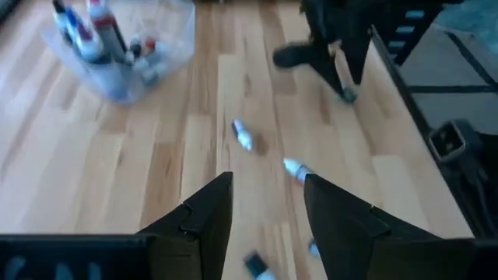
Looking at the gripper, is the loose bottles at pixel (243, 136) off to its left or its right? left
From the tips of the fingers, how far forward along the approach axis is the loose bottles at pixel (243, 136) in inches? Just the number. 9.6
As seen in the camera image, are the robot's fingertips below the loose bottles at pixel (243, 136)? yes
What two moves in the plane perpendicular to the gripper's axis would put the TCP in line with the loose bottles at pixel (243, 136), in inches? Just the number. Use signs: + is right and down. -0.9, 2.4
